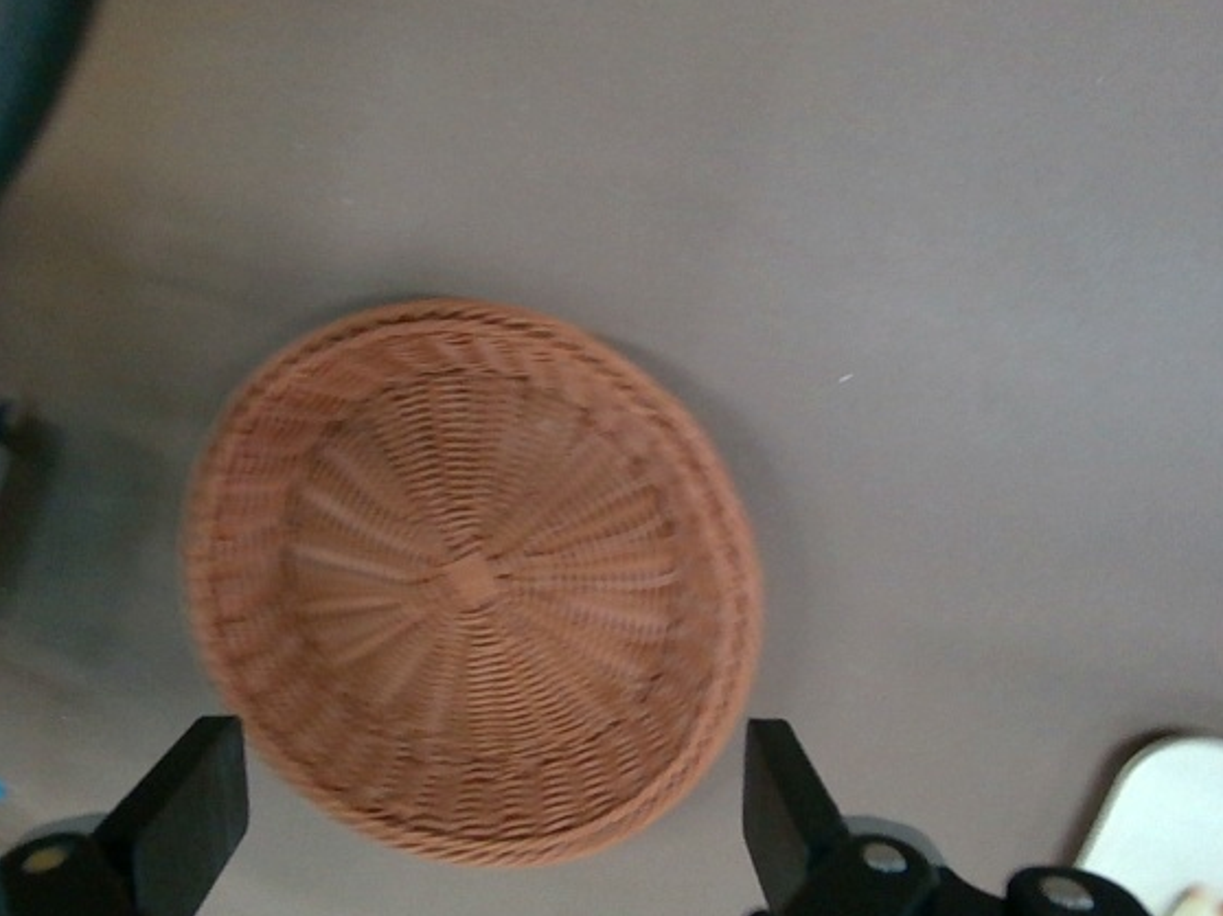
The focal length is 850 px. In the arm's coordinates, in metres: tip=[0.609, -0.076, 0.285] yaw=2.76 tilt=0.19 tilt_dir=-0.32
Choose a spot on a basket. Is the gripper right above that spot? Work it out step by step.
Basket: pixel (474, 579)
Going straight down, the gripper lands at: (639, 469)
Offset right in the image ≈ -0.088 m
Offset up in the image ≈ -0.062 m
Image right, in the arm's axes = (cos(yaw), sin(yaw)) = (cos(2.76), sin(2.76)) = (-0.928, 0.372)
Image up, in the arm's axes = (-sin(yaw), cos(yaw)) = (-0.372, -0.928)
Move = offset right × image right + offset up × image up = -0.088 × (-0.928, 0.372) + (-0.062) × (-0.372, -0.928) = (0.105, 0.025) m
Target = tip + move = (0.609, -0.076) + (0.105, 0.025) = (0.714, -0.051) m
Length of the move = √(0.105² + 0.025²) = 0.108 m
Lined up (within 0.02 m)? 0.108 ≥ 0.02, so no
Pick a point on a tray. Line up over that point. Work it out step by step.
Tray: pixel (1173, 809)
Going straight down, the gripper lands at: (639, 469)
Offset right in the image ≈ 0.266 m
Offset up in the image ≈ -0.171 m
Image right, in the arm's axes = (cos(yaw), sin(yaw)) = (cos(2.76), sin(2.76)) = (-0.928, 0.372)
Image up, in the arm's axes = (-sin(yaw), cos(yaw)) = (-0.372, -0.928)
Move = offset right × image right + offset up × image up = 0.266 × (-0.928, 0.372) + (-0.171) × (-0.372, -0.928) = (-0.183, 0.258) m
Target = tip + move = (0.609, -0.076) + (-0.183, 0.258) = (0.426, 0.182) m
Length of the move = √((-0.183)² + 0.258²) = 0.316 m
Lined up already (within 0.02 m)? 0.316 ≥ 0.02, so no
